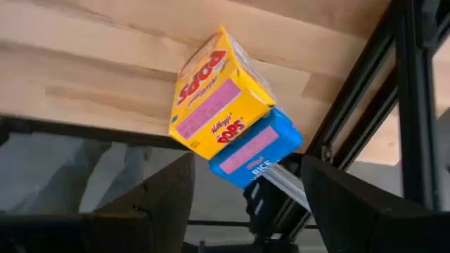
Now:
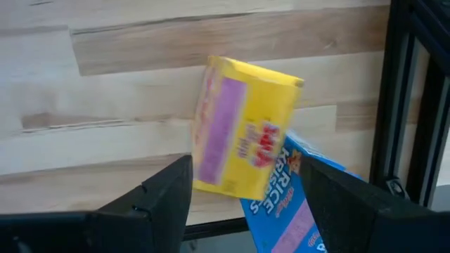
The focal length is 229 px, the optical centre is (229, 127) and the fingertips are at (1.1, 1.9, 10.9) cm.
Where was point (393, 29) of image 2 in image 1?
[381, 26]
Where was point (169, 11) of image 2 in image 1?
out of view
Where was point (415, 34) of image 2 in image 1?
[396, 35]
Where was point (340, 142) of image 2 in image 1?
[302, 105]
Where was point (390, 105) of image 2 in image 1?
[351, 88]
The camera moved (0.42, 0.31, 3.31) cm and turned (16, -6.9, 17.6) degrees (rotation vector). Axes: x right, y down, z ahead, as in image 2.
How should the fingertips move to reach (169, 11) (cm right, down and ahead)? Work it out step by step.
Same point in image 1: out of view, so can't triangulate
Depth ≈ 20.5 cm
Right of the camera = (x − centre x) × depth / focal length = (169 − 229) × 20.5 / 229 = -5.4 cm
Down from the camera = (y − centre y) × depth / focal length = (11 − 127) × 20.5 / 229 = -10.4 cm
Offset = (right, down, depth) − fingertips = (-5.4, -10.4, 20.5) − (1.1, 1.9, 10.9) = (-6.5, -12.3, 9.6) cm
Between the fingers? no
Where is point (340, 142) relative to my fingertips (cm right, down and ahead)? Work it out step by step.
Same point in image 1: (302, 105)
Lens distortion: small
With the camera's turn undone = (302, 105) rotated by (-16, 6.9, -17.6) degrees = (333, 142)
Shift in x = 333 − 340 = -7 px, too small to triangulate
Depth ≈ 27.5 cm
Right of the camera = (x − centre x) × depth / focal length = (340 − 229) × 27.5 / 229 = 13.3 cm
Down from the camera = (y − centre y) × depth / focal length = (142 − 127) × 27.5 / 229 = 1.8 cm
Offset = (right, down, depth) − fingertips = (13.3, 1.8, 27.5) − (1.1, 1.9, 10.9) = (12.2, -0.1, 16.6) cm
Between the fingers? no
